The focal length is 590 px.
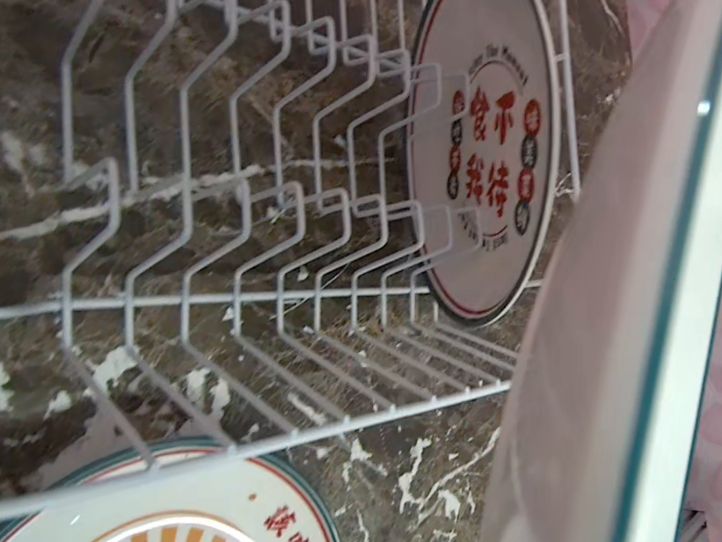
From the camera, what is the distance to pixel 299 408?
37.5cm

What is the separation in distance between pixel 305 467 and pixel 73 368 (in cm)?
13.7

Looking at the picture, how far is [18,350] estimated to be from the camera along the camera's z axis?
298 millimetres

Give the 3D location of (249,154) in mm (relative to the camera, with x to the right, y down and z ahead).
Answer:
(-62, -64, 373)

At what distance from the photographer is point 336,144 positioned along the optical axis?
41.0cm

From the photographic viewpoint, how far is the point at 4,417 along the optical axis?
29.2 cm

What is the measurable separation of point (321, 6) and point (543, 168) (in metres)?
0.205

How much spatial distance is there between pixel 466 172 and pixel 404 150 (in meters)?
0.080

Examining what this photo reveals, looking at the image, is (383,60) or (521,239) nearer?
(521,239)

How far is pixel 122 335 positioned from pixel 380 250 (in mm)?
177

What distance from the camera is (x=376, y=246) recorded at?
408mm

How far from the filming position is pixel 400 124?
437 mm

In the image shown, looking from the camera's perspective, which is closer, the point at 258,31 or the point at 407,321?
the point at 258,31

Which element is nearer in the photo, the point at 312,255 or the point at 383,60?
the point at 312,255

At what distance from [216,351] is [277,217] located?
8.3 centimetres

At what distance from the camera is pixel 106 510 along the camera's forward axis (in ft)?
0.963

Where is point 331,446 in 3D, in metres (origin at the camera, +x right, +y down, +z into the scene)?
(-0.016, 0.104, 0.384)

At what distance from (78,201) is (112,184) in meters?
0.016

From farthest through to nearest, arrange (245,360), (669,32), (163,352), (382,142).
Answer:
(382,142) → (245,360) → (163,352) → (669,32)

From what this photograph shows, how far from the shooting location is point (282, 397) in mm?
369

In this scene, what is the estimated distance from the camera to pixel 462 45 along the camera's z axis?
36.4 centimetres

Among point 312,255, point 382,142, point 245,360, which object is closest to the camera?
point 245,360

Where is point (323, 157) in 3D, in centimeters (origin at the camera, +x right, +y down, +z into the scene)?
(-2.1, -7.0, 40.3)
